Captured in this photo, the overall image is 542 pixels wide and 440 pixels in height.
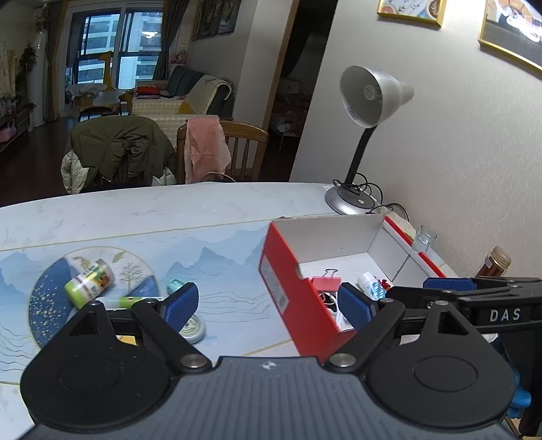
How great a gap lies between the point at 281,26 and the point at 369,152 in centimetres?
158.0

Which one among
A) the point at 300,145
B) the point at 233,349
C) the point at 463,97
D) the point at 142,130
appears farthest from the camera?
the point at 300,145

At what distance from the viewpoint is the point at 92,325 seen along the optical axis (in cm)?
7.5

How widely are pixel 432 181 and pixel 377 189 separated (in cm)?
22.9

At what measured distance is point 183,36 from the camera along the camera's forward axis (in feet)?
10.882

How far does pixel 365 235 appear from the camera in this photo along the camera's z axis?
20.59 inches

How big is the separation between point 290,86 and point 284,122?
1.844 m

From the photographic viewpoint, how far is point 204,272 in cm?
42.4

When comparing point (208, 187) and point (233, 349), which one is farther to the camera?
point (208, 187)

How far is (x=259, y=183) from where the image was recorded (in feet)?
2.398

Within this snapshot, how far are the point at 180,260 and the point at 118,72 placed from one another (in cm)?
469.1

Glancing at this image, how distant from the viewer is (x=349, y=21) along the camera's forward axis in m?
0.809

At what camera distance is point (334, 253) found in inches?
20.31

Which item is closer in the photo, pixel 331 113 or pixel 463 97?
pixel 463 97

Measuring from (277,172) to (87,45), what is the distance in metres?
4.109

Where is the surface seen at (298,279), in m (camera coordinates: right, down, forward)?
(0.040, 0.070, 0.329)

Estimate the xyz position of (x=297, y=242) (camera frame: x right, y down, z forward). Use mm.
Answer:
(52, 30, 451)

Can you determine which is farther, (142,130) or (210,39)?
(210,39)

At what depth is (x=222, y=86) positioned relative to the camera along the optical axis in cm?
182.1

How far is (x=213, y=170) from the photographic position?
3.944 ft

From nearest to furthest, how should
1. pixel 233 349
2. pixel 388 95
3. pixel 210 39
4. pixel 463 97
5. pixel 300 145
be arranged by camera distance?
pixel 233 349
pixel 388 95
pixel 463 97
pixel 300 145
pixel 210 39

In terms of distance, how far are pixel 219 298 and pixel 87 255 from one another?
10.26 inches

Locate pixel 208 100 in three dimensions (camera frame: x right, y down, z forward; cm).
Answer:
(-49.2, -102.5, 186.1)
